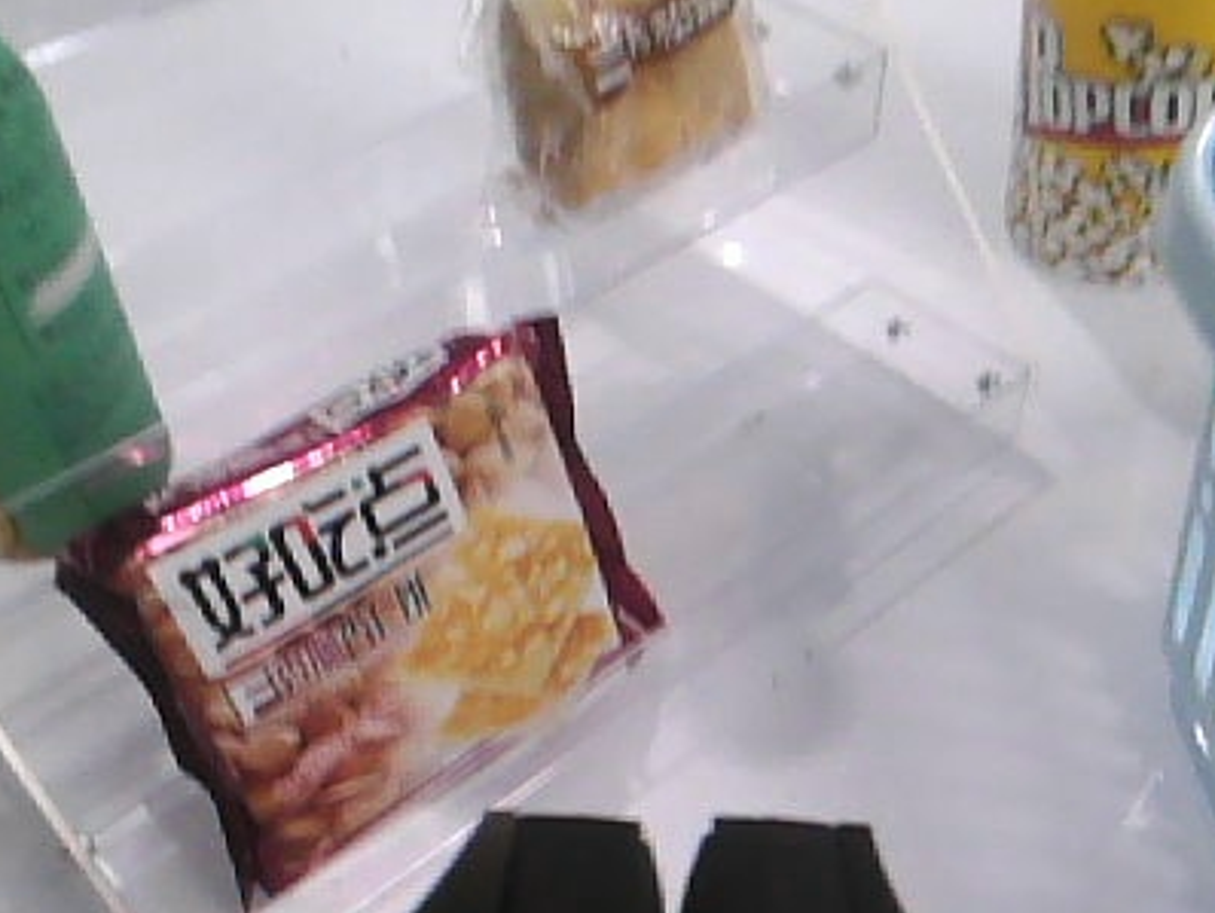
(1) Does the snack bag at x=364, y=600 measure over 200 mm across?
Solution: Nope
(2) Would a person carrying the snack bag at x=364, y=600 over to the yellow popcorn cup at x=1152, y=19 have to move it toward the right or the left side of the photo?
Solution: Right
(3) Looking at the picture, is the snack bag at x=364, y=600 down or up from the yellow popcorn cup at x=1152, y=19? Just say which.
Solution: Down
